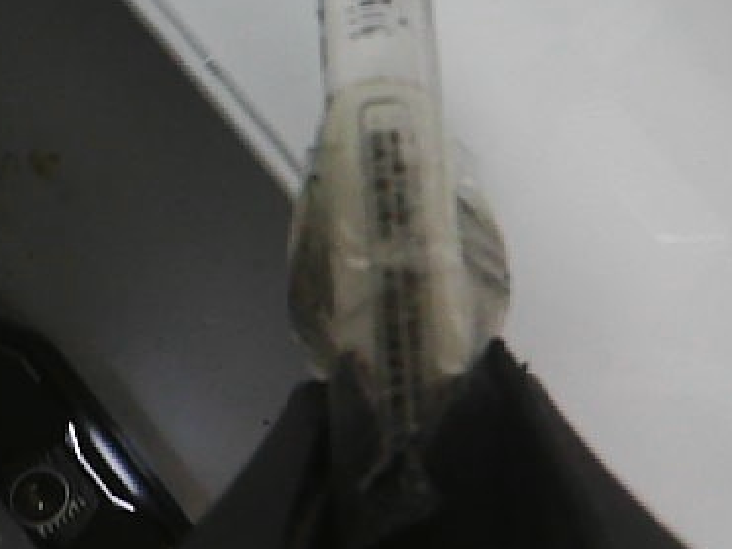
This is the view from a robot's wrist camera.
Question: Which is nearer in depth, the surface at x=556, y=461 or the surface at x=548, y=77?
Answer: surface at x=556, y=461

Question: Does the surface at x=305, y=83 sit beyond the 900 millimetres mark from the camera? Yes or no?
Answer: no

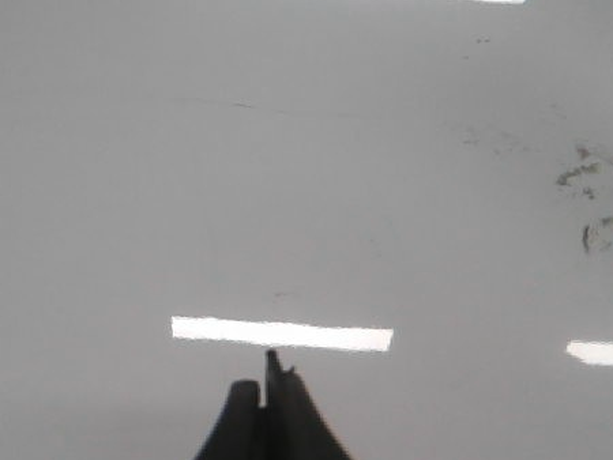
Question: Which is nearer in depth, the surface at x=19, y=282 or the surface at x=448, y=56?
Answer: surface at x=19, y=282

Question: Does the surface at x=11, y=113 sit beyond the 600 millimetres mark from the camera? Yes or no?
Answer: no

